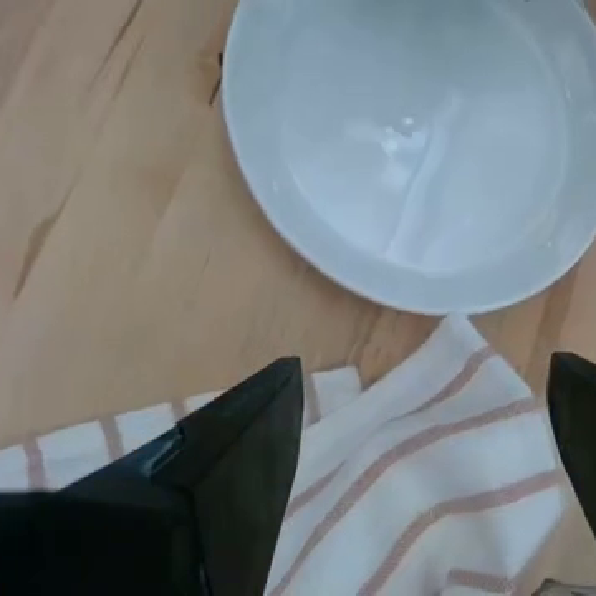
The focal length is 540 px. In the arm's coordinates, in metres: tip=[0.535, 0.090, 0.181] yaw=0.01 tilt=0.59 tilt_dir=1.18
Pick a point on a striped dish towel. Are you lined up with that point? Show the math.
Striped dish towel: at (426, 507)
Spot straight below the gripper: (306, 391)
Error right in the picture ~ 0.046 m
Error up in the picture ~ -0.049 m
Picture right, in the arm's axes = (cos(yaw), sin(yaw)) = (cos(0.01), sin(0.01)) = (1.000, 0.010)
Picture up, in the arm's axes = (-sin(yaw), cos(yaw)) = (-0.010, 1.000)
Move = error right * picture right + error up * picture up = 0.046 * (1.000, 0.010) + (-0.049) * (-0.010, 1.000) = (0.046, -0.049) m
New position = tip + move = (0.535, 0.090) + (0.046, -0.049) = (0.581, 0.041) m
Distance to move = sqrt(0.046**2 + (-0.049)**2) = 0.067 m
Lined up (within 0.02 m)? 0.067 >= 0.02, so no
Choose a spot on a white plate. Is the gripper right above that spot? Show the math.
White plate: at (426, 115)
Spot straight below the gripper: (306, 391)
Error right in the picture ~ 0.066 m
Error up in the picture ~ 0.160 m
Picture right, in the arm's axes = (cos(yaw), sin(yaw)) = (cos(0.01), sin(0.01)) = (1.000, 0.010)
Picture up, in the arm's axes = (-sin(yaw), cos(yaw)) = (-0.010, 1.000)
Move = error right * picture right + error up * picture up = 0.066 * (1.000, 0.010) + 0.160 * (-0.010, 1.000) = (0.064, 0.161) m
New position = tip + move = (0.535, 0.090) + (0.064, 0.161) = (0.599, 0.251) m
Distance to move = sqrt(0.064**2 + 0.161**2) = 0.173 m
Lined up (within 0.02 m)? 0.173 >= 0.02, so no
